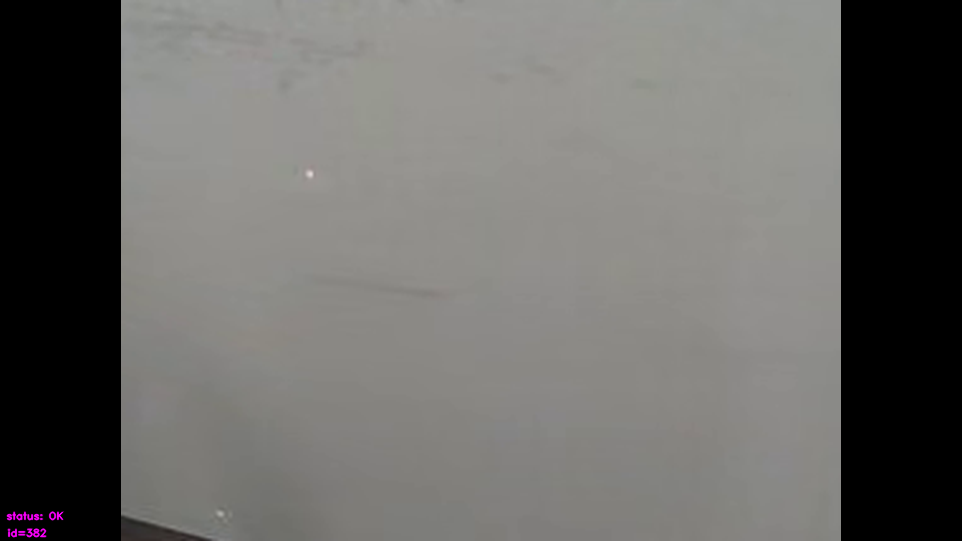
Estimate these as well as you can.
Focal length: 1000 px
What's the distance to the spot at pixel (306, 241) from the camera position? Roughly 80.8 cm.
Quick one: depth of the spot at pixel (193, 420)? Roughly 93.3 cm.
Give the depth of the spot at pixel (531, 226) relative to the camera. Roughly 72.7 cm.
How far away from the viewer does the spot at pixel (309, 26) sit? Roughly 74.1 cm.
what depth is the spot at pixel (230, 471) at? Roughly 94.0 cm.
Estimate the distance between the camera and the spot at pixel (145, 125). Roughly 82.8 cm.
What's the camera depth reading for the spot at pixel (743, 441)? Roughly 72.5 cm.
